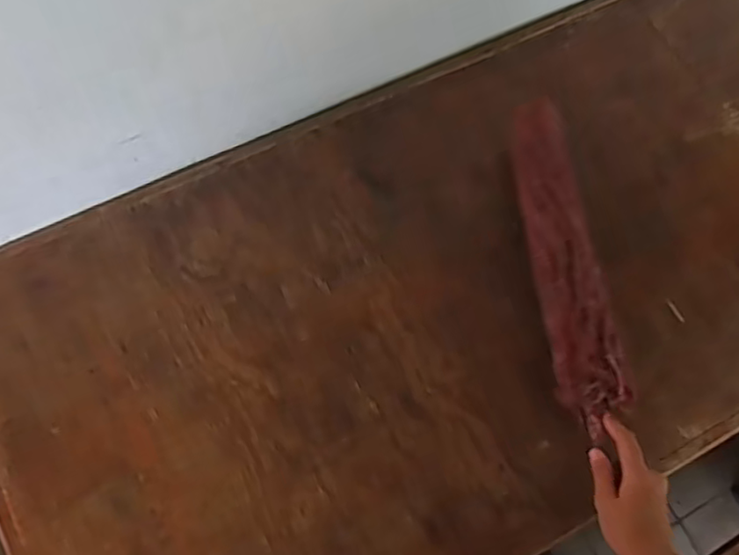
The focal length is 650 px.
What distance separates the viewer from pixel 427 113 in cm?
82.1

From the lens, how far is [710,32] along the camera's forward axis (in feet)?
2.941

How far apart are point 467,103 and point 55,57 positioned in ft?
1.469

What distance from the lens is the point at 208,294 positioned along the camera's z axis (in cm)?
71.0

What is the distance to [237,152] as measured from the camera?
794 millimetres

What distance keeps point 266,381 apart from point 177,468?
4.86 inches

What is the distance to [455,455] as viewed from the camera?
2.095 feet

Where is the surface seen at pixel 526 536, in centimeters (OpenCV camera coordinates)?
(15.5, 25.4, 59.9)

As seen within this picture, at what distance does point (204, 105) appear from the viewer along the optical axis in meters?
0.731

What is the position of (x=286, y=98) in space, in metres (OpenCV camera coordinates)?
(-0.095, -0.203, 0.797)

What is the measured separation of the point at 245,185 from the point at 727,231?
559mm

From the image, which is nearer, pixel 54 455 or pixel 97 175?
pixel 54 455

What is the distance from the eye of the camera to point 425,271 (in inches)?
28.76

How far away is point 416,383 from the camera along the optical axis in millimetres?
670

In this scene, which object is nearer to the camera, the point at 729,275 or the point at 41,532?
the point at 41,532

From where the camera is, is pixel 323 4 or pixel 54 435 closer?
pixel 54 435

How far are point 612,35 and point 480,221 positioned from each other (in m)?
0.323

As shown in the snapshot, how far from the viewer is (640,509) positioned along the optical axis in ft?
1.747

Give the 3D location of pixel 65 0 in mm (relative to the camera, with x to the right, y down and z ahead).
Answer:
(-235, -210, 548)

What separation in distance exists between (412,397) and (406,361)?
0.041 metres

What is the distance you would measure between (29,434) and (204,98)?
0.386 meters
